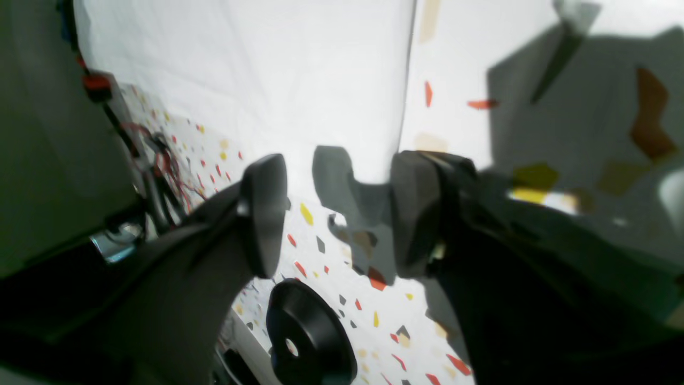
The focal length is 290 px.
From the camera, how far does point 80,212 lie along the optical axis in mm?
603

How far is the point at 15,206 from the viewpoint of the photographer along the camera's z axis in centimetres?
52.5

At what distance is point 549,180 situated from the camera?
81mm

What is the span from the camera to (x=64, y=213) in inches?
23.01

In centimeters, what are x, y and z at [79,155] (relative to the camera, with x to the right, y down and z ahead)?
(-53.6, -8.1, 57.3)

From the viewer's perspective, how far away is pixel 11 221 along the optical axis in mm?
526

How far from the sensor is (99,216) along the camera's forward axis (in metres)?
0.631

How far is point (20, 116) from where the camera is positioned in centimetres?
49.6

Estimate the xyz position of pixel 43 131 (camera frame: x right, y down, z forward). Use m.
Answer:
(-0.560, -0.118, 0.523)

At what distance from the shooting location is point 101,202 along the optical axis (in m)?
0.626

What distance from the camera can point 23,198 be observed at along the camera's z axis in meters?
0.530
